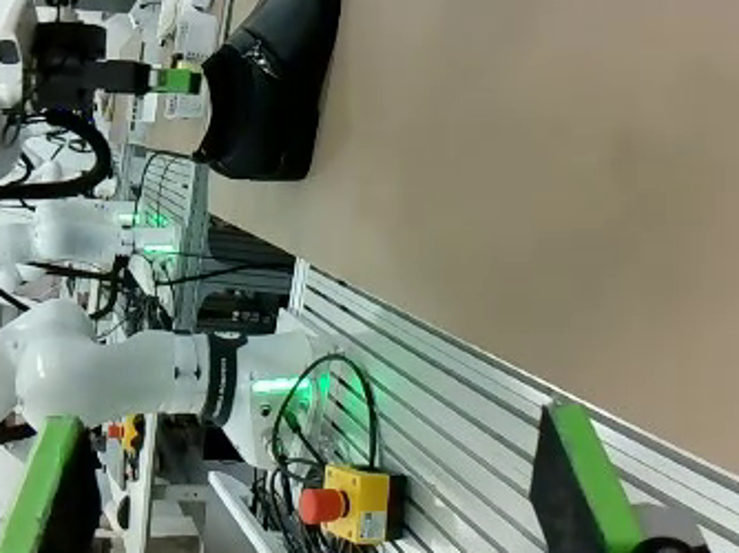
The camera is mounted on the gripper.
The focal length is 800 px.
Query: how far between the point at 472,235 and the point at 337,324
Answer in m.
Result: approx. 0.562 m
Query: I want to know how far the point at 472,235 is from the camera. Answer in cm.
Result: approx. 49.8 cm
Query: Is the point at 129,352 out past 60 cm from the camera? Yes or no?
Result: yes
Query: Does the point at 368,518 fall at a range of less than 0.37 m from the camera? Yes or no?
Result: no
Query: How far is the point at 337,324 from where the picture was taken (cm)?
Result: approx. 104.3 cm
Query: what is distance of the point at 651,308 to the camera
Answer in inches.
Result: approx. 13.7 in
